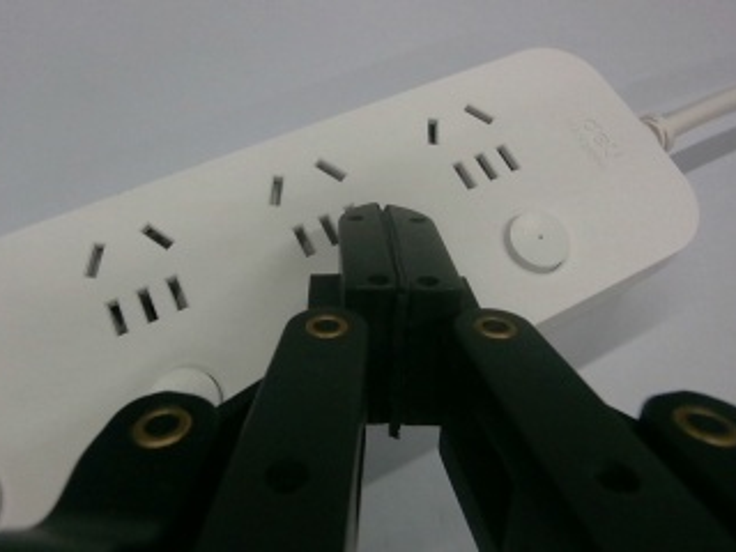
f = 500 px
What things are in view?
A white power strip with its cable, a pale surface, and a black gripper.
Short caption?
Gripper over a white power strip
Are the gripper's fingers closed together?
Yes, the fingertips are touching.
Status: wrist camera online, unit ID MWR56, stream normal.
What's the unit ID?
The unit ID is MWR56.
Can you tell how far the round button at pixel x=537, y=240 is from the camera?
11.3 centimetres
